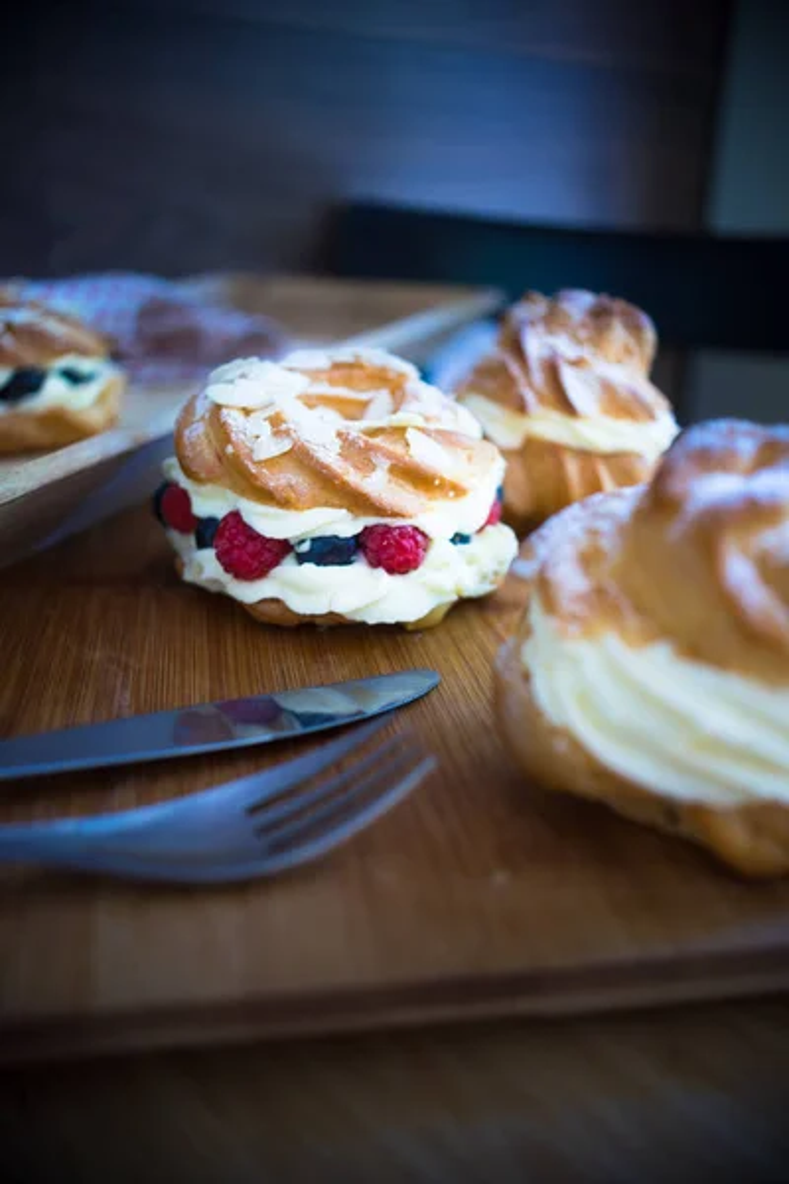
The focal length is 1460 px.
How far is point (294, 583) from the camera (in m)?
0.35
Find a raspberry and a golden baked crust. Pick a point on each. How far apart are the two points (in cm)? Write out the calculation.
Raspberry: at (247, 549), depth: about 34.8 cm
Golden baked crust: at (334, 448), depth: about 34.6 cm
Difference across the image: about 3.2 cm
Depth difference = 34.8 - 34.6 = 0.2 cm
Distance = sqrt(difference across the image^2 + depth difference^2) = sqrt(3.2^2 + 0.2^2) = 3.2 cm
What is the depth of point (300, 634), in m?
0.36
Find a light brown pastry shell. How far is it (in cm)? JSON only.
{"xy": [571, 385], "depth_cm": 39.6}
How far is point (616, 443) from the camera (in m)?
0.39
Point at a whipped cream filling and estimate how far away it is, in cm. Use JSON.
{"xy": [365, 581], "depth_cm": 34.9}
